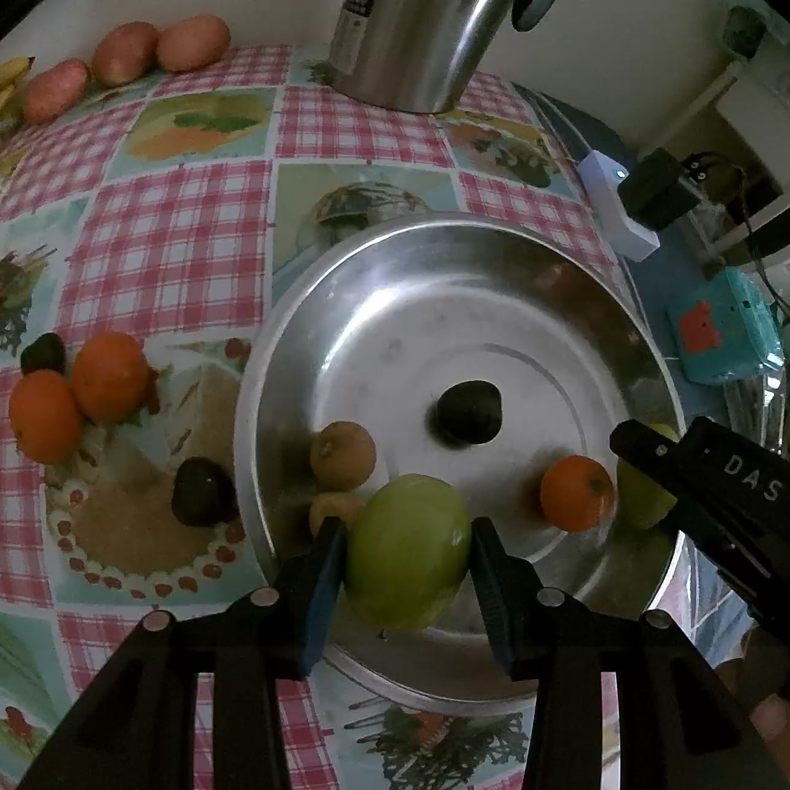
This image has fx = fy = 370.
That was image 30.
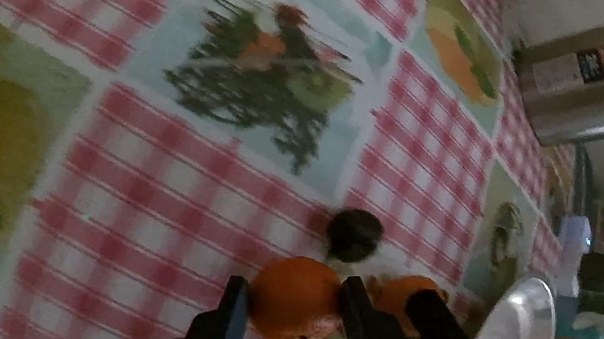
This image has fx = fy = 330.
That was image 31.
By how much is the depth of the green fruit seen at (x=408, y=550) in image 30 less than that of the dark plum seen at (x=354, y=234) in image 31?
4.8 centimeters.
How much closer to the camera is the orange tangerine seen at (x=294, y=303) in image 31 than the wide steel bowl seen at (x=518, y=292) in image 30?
8.3 centimeters.
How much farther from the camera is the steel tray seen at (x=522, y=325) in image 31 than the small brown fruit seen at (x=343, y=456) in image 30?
13.1 centimeters.
